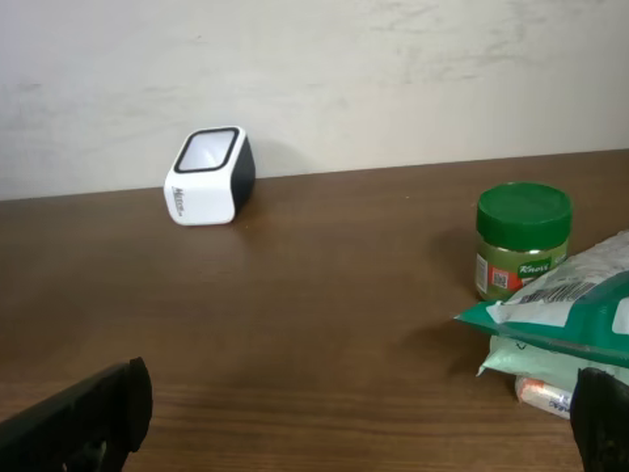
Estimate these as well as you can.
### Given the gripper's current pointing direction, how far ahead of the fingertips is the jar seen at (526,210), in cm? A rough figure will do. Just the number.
21

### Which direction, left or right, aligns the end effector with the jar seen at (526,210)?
right

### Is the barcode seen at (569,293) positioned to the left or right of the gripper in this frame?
right

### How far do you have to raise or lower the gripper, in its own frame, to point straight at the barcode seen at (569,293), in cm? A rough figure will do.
down 5

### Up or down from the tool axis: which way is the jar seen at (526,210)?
down

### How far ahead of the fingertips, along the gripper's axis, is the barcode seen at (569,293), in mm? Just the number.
124

